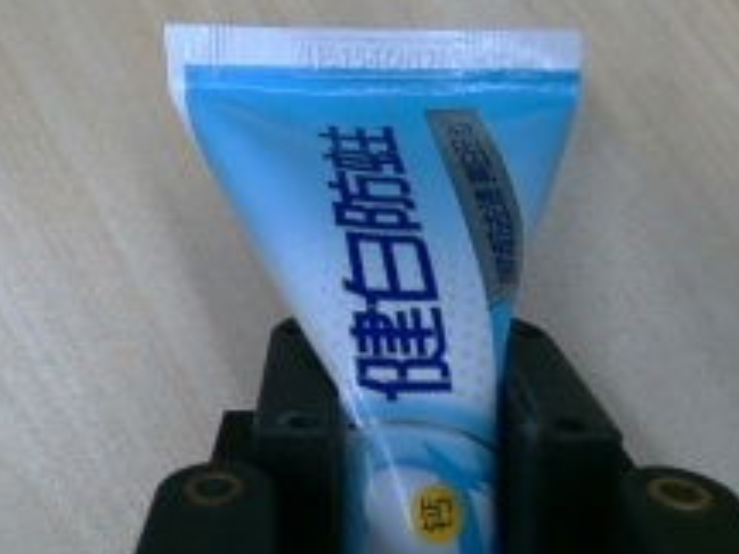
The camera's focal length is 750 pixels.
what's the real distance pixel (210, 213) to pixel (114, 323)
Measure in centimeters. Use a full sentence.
Pixel (210, 213) and pixel (114, 323) sit about 2.4 centimeters from each other.
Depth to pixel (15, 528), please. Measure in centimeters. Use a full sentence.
In camera coordinates, pixel (15, 528) has a depth of 11.4 centimeters.
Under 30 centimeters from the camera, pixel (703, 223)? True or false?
true
